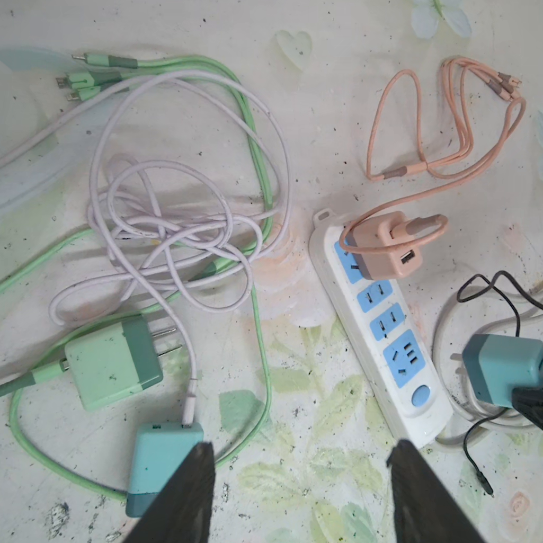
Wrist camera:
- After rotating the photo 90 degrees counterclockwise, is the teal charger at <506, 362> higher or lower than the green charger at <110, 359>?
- Higher.
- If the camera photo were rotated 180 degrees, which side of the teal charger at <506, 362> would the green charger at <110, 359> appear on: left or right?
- Right.
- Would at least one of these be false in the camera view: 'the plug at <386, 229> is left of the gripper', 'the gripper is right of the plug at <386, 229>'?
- Yes.
